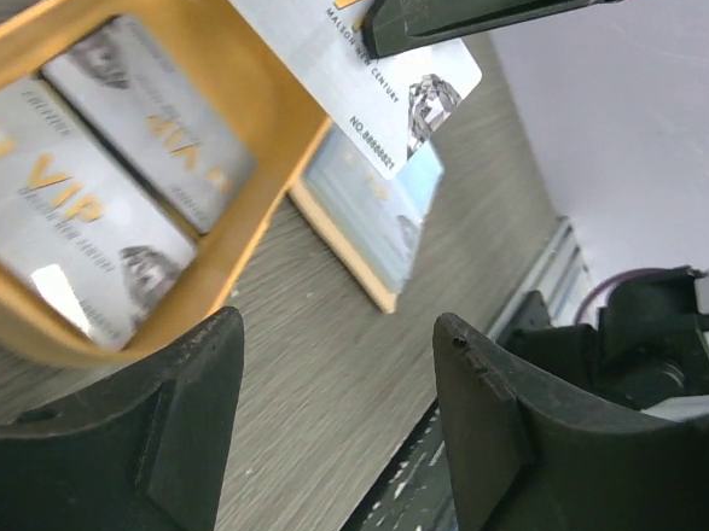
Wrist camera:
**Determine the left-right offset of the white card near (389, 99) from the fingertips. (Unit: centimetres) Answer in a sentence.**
I need to move sideways to line up with the white card near (389, 99), and the move is 1.8cm right.

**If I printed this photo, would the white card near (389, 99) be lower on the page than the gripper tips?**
No.

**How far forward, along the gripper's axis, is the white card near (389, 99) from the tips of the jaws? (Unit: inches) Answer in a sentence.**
Ignoring sideways offset, the white card near (389, 99) is ahead of the fingertips along the gripper's pointing direction by 2.9in.

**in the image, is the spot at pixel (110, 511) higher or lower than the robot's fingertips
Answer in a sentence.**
The spot at pixel (110, 511) is lower in the image.

